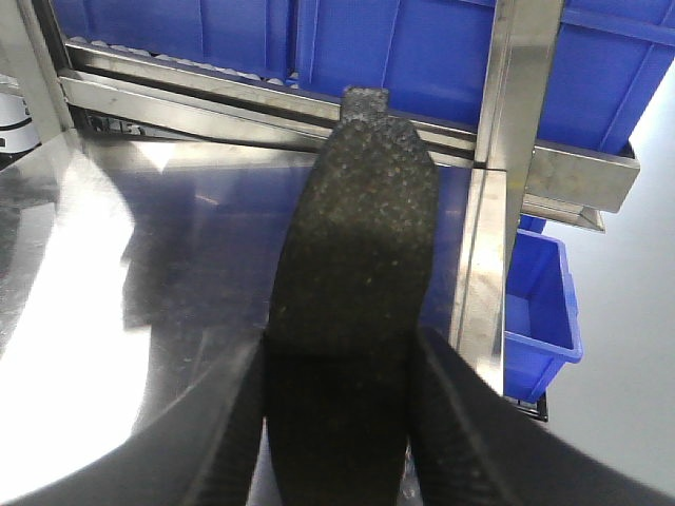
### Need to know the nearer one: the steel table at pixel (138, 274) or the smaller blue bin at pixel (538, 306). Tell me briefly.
The steel table, by the look of it.

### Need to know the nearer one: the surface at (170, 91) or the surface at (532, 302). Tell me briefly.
The surface at (170, 91), by the look of it.

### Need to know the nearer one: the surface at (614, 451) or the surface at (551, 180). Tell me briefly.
The surface at (551, 180), by the look of it.

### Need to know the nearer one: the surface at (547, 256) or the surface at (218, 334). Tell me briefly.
The surface at (218, 334), by the look of it.

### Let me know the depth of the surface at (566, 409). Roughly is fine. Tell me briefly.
52 inches.

